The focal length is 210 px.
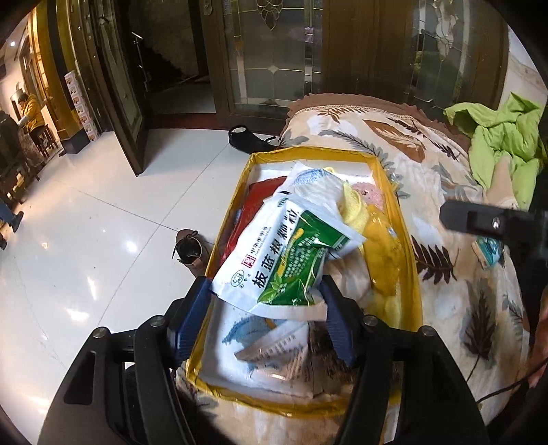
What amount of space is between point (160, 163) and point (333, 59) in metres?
1.090

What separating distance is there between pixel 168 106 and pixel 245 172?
84.50 inches

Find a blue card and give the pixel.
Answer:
(490, 246)

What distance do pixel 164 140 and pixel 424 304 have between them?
1.555m

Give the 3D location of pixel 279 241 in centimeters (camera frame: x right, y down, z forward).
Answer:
(0.9, 1.0, 12.1)

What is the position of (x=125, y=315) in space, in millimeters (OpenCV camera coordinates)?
(-486, 320, 576)

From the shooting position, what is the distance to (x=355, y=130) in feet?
1.270

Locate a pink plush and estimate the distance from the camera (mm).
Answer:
[371, 195], 232 mm

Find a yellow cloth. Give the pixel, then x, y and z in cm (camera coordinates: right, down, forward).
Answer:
(356, 208), at (9.3, -1.6, 19.8)

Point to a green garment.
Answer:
(503, 140)

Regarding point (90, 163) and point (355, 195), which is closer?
point (355, 195)

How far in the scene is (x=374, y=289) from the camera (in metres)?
0.161

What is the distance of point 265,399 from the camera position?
0.128m

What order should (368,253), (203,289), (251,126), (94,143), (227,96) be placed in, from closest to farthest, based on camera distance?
1. (203,289)
2. (368,253)
3. (227,96)
4. (251,126)
5. (94,143)

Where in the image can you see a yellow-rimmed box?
(400, 239)

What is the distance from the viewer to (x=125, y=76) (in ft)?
3.063

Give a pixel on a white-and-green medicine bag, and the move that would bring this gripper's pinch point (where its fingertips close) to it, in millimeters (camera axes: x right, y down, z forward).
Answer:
(291, 253), offset (16, -18, -12)

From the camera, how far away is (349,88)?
81.5 cm

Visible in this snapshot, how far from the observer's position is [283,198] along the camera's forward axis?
0.133 meters

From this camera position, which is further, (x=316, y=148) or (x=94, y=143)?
(x=94, y=143)

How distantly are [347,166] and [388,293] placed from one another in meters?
0.195

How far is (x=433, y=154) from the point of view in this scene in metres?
0.327

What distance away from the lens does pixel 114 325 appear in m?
0.547
